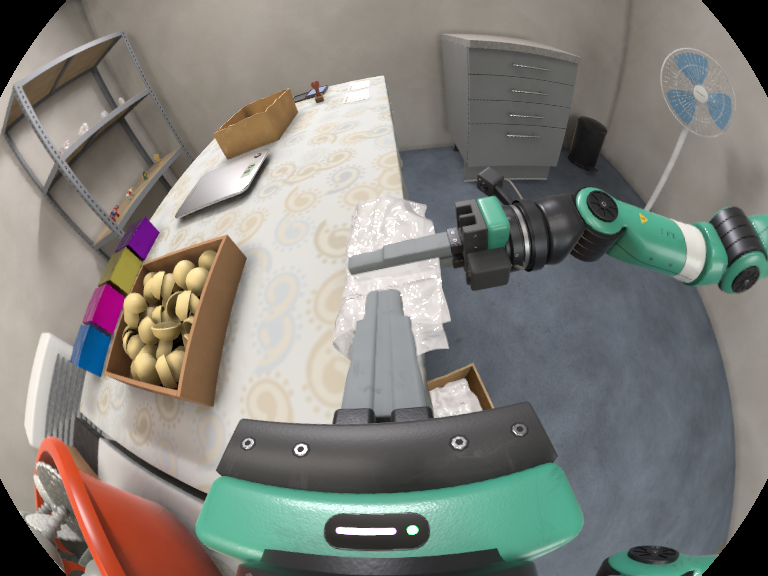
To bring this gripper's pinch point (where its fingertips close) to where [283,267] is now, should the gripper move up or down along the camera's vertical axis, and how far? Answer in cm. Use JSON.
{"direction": "up", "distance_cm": 3.4}

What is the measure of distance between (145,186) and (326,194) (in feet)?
5.326

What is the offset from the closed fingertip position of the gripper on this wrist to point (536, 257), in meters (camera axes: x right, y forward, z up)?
(0.130, 0.025, 0.035)

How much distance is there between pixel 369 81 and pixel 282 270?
87.3 cm

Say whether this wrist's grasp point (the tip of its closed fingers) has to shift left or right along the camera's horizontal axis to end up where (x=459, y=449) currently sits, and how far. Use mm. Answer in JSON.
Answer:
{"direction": "right", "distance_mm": 16}

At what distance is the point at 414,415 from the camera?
2.72 inches

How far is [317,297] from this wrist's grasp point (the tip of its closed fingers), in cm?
12.1

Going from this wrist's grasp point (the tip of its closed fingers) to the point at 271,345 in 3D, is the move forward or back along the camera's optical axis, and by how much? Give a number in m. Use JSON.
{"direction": "forward", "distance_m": 0.076}

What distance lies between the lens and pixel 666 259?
0.147 m

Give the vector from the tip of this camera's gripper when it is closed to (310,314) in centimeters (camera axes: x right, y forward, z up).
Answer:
(-7.6, 8.8, -1.8)

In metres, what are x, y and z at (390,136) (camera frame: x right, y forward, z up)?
(0.012, 0.437, 0.290)

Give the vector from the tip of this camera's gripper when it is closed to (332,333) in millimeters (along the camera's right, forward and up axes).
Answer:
(-50, 73, -35)

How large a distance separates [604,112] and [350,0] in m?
2.047

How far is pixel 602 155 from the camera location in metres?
1.500

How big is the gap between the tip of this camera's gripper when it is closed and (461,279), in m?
0.991

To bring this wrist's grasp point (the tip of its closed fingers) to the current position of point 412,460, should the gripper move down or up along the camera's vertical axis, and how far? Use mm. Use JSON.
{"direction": "down", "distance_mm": 28}

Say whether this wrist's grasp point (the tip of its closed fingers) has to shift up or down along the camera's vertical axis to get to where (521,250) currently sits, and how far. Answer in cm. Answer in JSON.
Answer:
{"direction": "up", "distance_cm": 4.0}

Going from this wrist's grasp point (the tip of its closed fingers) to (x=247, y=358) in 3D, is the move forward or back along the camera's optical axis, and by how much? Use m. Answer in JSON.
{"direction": "forward", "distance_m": 0.072}

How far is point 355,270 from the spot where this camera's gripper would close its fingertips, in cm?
8.6

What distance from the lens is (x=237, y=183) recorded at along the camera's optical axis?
41.8cm
